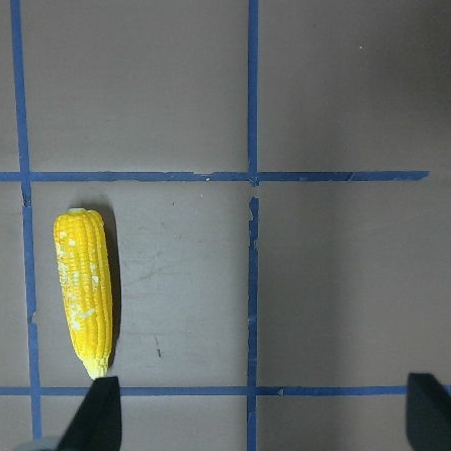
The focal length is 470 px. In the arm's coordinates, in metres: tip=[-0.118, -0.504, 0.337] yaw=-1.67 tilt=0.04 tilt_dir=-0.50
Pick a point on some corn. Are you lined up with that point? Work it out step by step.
Corn: at (80, 239)
Where the gripper would land: (232, 247)
Gap right in the image: about -0.150 m
Gap up in the image: about 0.018 m
Image right, in the arm's axes = (cos(yaw), sin(yaw)) = (cos(-1.67), sin(-1.67)) = (-0.099, -0.995)
Image up, in the arm's axes = (-sin(yaw), cos(yaw)) = (0.995, -0.099)
Move = gap right * image right + gap up * image up = -0.150 * (-0.099, -0.995) + 0.018 * (0.995, -0.099) = (0.033, 0.147) m
New position = tip + move = (-0.118, -0.504) + (0.033, 0.147) = (-0.085, -0.357) m
Length of the move = sqrt(0.033^2 + 0.147^2) = 0.151 m
Lined up (within 0.02 m)? 0.151 >= 0.02, so no
